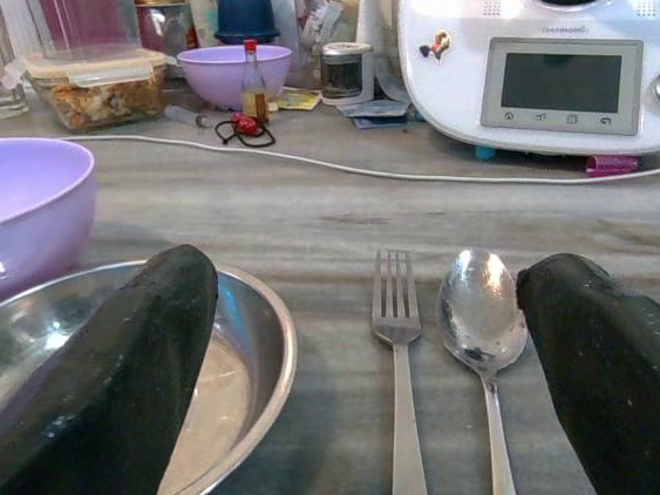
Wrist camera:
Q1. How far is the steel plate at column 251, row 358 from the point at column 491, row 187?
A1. Approximately 0.261 m

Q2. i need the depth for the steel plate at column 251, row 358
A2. Approximately 0.194 m

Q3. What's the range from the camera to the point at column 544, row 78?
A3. Approximately 0.402 m

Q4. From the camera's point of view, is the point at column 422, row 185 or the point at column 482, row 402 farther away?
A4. The point at column 422, row 185

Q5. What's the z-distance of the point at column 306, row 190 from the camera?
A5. Approximately 0.375 m

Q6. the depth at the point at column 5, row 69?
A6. Approximately 0.523 m

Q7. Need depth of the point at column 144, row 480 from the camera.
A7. Approximately 0.069 m

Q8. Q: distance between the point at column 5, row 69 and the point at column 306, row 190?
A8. Approximately 0.401 m

